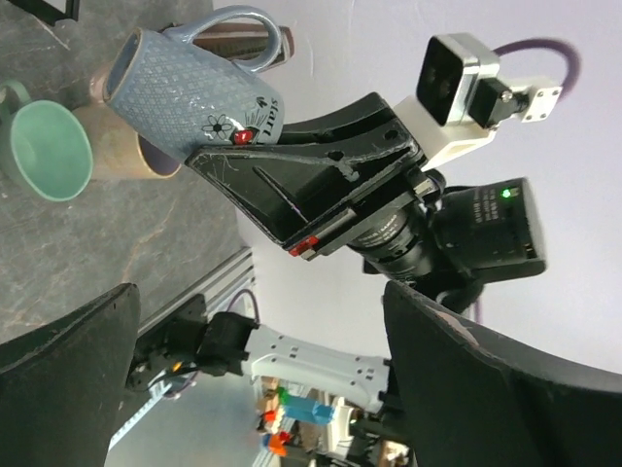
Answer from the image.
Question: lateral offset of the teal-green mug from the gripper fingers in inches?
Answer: Left 9.0 in

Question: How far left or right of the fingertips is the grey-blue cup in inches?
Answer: Left 1.4 in

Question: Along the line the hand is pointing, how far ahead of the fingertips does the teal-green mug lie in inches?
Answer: ~10.6 in

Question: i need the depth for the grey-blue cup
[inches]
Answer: ~8.6 in

